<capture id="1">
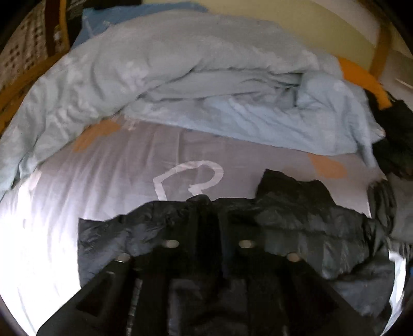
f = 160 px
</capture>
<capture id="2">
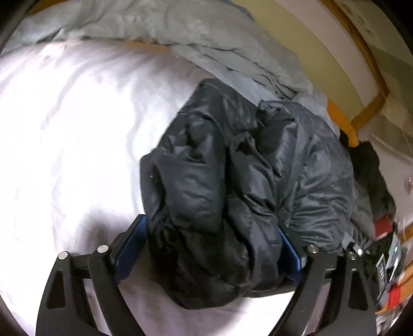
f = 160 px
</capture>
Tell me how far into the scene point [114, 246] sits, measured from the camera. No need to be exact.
0.07 m

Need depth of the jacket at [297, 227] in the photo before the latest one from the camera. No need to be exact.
0.17 m

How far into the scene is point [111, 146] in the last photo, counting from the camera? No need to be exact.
0.13 m

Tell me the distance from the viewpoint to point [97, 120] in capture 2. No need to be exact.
0.13 m

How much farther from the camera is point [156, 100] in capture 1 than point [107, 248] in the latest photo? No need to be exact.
0.30 m

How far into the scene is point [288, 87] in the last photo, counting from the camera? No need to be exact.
0.59 m

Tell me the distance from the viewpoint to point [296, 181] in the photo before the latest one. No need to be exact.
0.23 m

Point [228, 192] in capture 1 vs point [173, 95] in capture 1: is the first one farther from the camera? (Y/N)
N

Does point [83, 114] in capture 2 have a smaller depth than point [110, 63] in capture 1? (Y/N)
Y

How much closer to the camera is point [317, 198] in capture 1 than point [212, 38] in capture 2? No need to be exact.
0.18 m

